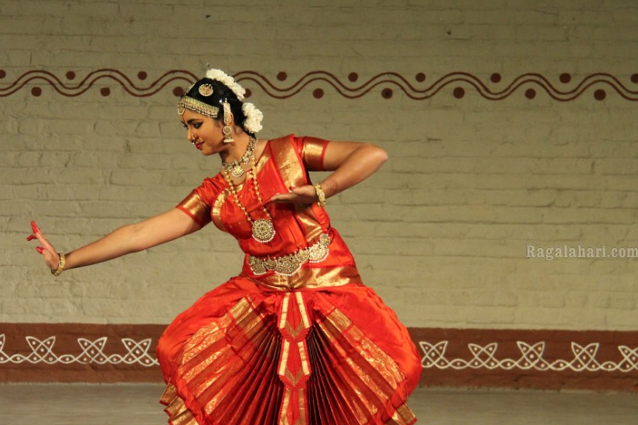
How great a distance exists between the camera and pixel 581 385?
515 inches

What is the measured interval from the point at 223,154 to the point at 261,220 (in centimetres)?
35

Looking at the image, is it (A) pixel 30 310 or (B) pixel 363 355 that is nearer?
(B) pixel 363 355

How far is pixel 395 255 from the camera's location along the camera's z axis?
1319 centimetres

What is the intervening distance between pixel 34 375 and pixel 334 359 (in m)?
5.80

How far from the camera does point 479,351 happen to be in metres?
13.1

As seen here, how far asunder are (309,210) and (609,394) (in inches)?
215

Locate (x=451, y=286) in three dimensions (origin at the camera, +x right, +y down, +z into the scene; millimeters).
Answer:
(740, 413, 13160)

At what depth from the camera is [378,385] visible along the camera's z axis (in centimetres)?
757

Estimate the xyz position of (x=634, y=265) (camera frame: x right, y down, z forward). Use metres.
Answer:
(1.76, 0.29, 13.12)

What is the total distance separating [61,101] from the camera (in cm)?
1331

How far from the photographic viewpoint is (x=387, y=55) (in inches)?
522

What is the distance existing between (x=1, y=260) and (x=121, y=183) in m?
0.81

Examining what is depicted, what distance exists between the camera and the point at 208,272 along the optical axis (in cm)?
1328

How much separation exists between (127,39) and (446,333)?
8.06ft

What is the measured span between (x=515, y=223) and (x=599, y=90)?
88 cm

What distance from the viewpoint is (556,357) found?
43.0 ft

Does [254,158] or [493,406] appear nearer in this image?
[254,158]

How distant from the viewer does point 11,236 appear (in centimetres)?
1327

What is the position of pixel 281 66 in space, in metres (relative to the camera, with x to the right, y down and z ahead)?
(-0.21, -0.83, 13.30)

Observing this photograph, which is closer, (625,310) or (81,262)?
(81,262)
